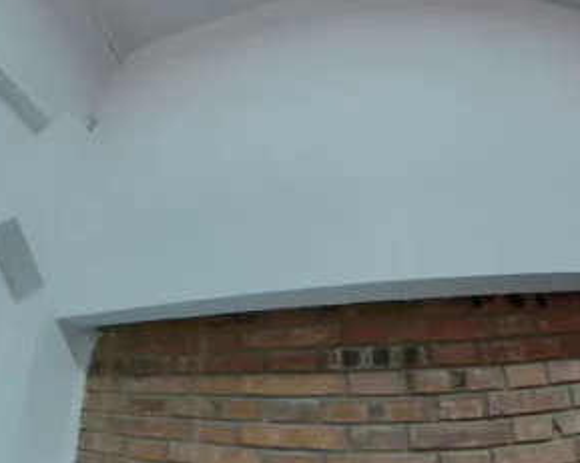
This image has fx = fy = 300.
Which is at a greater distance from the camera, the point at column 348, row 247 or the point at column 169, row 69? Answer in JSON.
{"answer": "point at column 169, row 69"}
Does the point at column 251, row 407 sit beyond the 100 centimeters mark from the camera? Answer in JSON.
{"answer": false}
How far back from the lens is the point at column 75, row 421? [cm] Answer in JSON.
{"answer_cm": 55.6}
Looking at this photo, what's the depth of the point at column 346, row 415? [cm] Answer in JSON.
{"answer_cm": 58.7}
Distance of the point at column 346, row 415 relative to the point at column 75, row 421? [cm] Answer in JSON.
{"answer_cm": 70.6}
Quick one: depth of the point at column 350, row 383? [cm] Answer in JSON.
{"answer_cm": 62.9}
